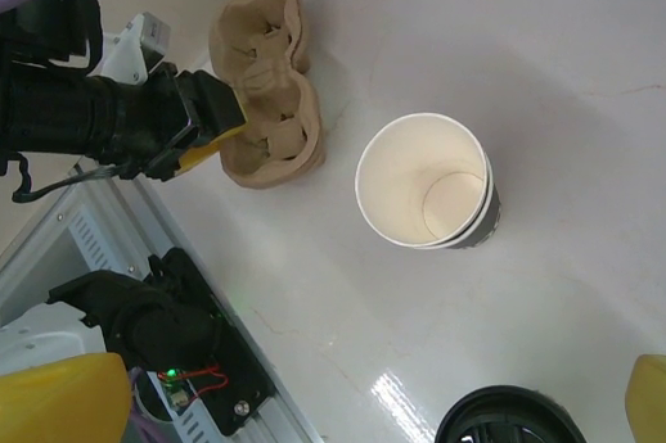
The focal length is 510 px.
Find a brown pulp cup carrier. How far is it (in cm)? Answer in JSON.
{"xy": [268, 84], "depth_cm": 49.2}
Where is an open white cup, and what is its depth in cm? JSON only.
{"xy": [424, 180], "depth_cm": 41.5}
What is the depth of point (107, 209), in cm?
62.0
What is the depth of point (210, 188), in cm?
56.0
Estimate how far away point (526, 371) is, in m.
0.389
